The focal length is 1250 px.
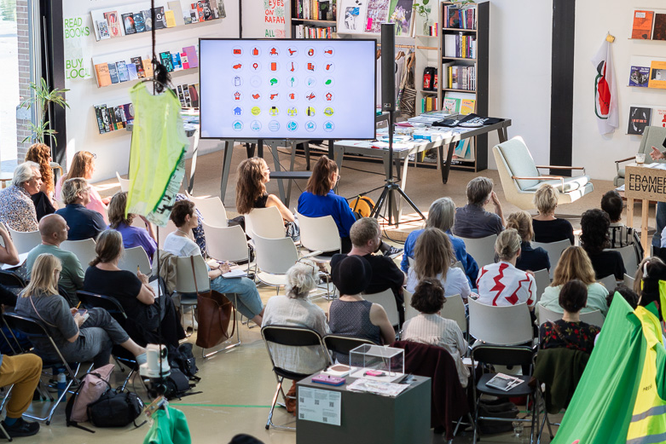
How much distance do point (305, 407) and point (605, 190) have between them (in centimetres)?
830

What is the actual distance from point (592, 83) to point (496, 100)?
46.6 inches

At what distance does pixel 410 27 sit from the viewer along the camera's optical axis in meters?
14.8

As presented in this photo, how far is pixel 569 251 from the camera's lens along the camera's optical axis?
742 cm

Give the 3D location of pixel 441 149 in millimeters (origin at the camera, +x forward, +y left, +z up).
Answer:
(14492, -1242, 832)

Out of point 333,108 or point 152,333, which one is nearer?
point 152,333

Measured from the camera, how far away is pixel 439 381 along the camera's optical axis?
7.05 metres

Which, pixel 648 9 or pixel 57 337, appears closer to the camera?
pixel 57 337

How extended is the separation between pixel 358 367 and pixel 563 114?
8.19m

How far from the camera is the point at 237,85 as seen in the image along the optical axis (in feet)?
39.3

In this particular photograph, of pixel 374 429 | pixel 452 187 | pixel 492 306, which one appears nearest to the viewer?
pixel 374 429

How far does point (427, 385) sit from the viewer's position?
649 cm

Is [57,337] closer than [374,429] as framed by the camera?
No

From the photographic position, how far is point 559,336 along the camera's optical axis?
22.8 feet

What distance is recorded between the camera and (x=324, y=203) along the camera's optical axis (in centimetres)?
994

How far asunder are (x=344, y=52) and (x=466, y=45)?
122 inches

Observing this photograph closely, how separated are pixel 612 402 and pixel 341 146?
25.3 feet

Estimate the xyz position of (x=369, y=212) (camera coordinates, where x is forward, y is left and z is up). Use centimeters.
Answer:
(1183, -34, 9)

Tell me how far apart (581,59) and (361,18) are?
2683 mm

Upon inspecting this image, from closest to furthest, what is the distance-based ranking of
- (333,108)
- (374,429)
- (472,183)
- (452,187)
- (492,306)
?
(374,429) → (492,306) → (472,183) → (333,108) → (452,187)

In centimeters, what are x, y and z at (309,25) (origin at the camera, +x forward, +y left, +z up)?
(1568, 30, 245)

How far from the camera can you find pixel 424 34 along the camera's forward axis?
14.8 meters

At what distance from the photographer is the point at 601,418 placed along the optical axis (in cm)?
543
